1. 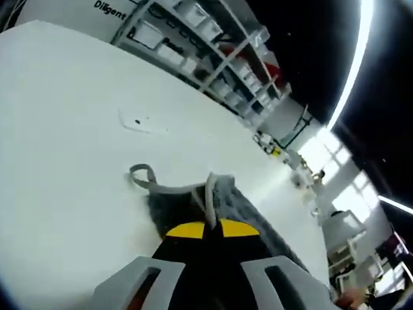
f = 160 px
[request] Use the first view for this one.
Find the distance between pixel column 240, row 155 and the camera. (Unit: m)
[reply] 0.537
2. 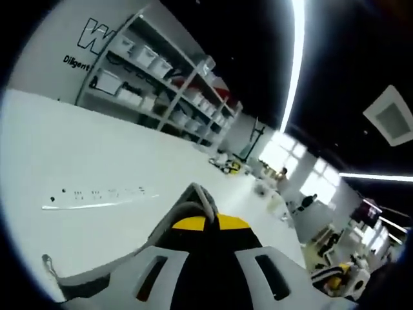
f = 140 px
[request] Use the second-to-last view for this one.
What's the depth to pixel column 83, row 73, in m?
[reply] 0.216
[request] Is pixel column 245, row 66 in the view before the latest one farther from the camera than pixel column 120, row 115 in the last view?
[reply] yep
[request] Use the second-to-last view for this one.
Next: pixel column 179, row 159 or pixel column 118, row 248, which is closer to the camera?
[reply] pixel column 118, row 248
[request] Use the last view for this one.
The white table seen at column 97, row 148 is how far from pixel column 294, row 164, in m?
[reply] 5.876
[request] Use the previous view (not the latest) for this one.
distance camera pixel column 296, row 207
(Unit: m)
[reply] 0.572
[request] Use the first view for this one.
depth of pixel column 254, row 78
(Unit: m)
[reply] 2.895
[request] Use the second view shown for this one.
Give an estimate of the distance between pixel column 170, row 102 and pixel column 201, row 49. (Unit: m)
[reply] 1.525
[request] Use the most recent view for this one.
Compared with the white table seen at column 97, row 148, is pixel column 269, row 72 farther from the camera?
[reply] yep
